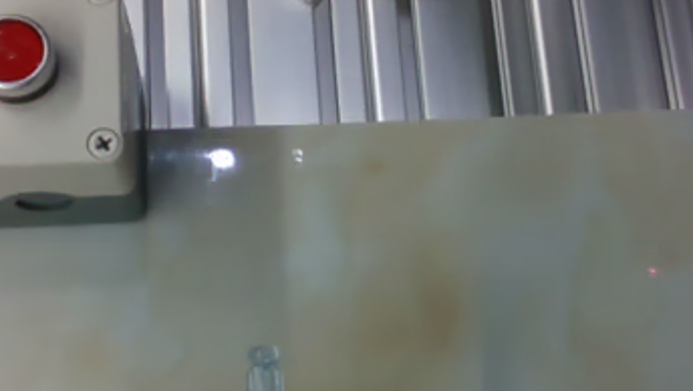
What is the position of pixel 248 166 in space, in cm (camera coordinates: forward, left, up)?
(41.0, 4.4, 1.3)

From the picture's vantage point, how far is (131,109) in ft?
1.150

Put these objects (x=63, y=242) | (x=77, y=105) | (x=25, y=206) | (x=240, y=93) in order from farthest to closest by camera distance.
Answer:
1. (x=240, y=93)
2. (x=63, y=242)
3. (x=25, y=206)
4. (x=77, y=105)

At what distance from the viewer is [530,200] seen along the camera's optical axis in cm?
42.0

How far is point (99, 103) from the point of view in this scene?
1.062ft

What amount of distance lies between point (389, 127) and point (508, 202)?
0.209ft

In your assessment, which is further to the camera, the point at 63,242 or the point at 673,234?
the point at 673,234

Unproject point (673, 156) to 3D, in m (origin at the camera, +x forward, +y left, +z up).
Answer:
(0.434, -0.150, 0.018)

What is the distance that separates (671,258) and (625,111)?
0.072 meters

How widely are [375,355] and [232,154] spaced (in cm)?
11.1

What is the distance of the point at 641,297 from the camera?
41.3cm

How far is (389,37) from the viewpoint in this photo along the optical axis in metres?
0.438

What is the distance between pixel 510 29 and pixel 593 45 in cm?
4.0

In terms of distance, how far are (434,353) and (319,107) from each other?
0.124m

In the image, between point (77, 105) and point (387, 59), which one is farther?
point (387, 59)

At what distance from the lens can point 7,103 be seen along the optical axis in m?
0.319

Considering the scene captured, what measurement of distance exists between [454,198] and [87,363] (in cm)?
17.8

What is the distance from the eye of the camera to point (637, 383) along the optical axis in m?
0.402

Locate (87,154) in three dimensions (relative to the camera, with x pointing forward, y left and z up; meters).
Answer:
(0.318, 0.092, 0.015)

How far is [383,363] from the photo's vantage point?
39.2cm

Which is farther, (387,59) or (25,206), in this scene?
(387,59)

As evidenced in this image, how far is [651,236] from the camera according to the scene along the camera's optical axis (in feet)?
1.384

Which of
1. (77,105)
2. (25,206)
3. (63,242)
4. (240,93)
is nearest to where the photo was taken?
(77,105)
